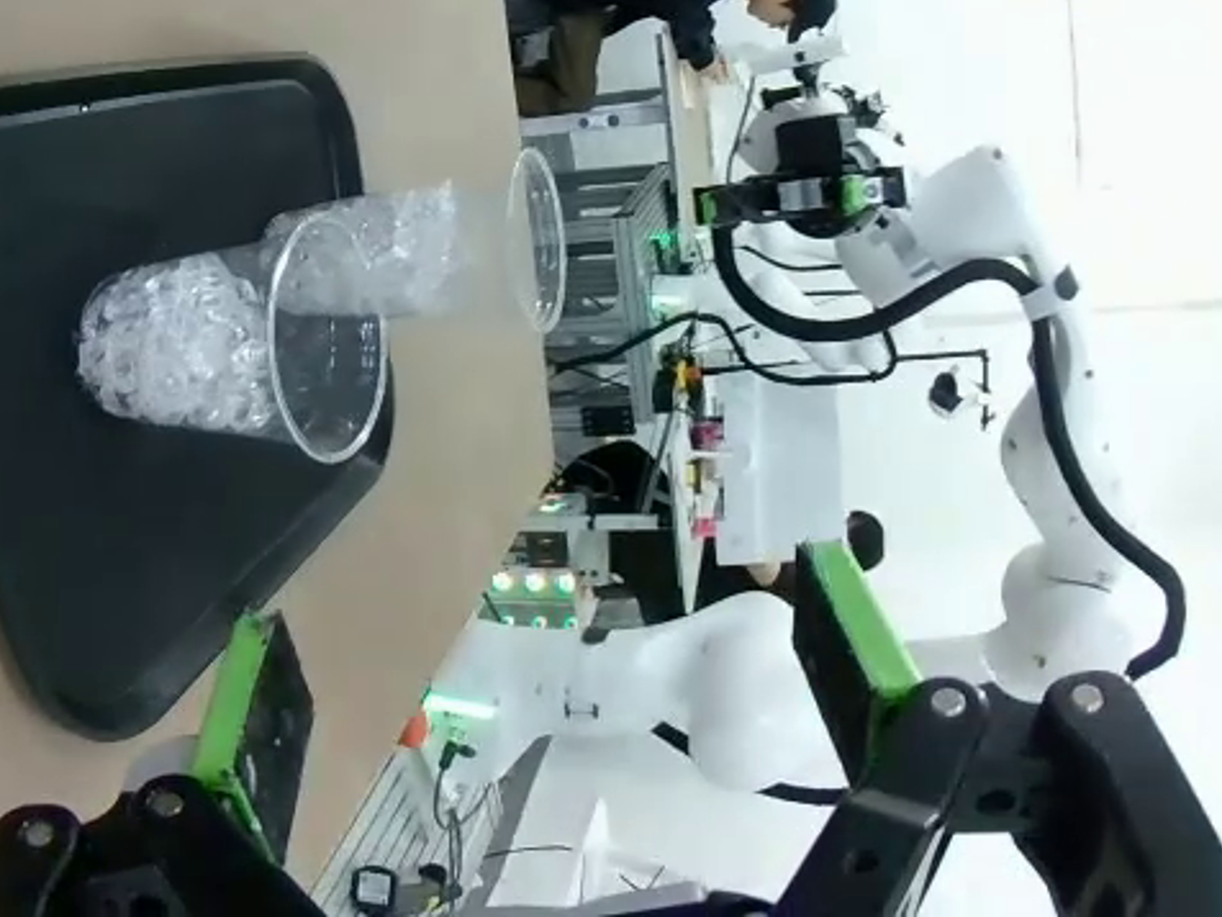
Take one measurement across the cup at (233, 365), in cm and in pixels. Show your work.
Physical size ≈ 12.2 cm
Endpoints: (100, 404), (384, 322)
Apparent size = √((384 - 100)² + (404 - 322)²) = 296 px
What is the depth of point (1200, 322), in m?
3.537
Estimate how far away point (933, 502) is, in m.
3.986
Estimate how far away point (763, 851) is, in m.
2.739
